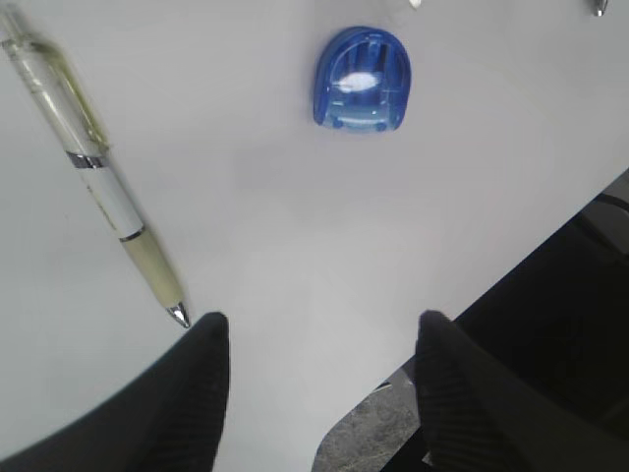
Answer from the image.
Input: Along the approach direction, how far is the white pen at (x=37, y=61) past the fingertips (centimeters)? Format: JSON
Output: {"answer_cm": 8.1}
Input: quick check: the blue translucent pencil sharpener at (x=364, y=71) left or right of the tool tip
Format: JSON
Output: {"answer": "right"}
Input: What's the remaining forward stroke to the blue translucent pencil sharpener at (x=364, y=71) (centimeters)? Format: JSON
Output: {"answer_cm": 9.1}
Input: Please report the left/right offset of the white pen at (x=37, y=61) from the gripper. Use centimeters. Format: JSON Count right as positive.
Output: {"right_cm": -10.2}
